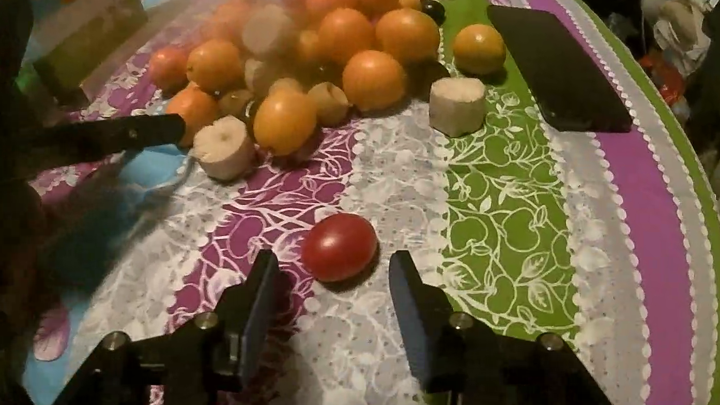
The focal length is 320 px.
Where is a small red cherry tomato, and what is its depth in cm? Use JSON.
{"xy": [340, 246], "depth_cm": 11.4}
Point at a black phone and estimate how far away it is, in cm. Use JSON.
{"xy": [559, 70], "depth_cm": 17.4}
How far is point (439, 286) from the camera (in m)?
0.118
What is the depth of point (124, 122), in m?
0.145
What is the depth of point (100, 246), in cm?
15.6
